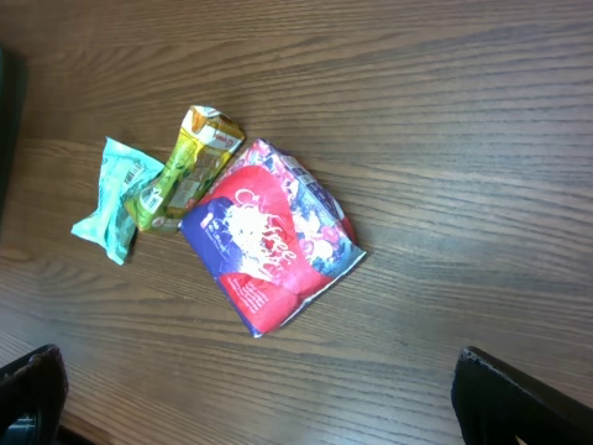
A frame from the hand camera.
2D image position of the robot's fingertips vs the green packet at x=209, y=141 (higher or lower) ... lower
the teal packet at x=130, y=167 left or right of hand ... left
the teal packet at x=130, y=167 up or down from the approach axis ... down
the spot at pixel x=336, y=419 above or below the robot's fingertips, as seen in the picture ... below
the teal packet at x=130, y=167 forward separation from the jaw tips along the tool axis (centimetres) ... 36.0
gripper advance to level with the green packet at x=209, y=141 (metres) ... 0.303
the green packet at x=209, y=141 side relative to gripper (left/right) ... left
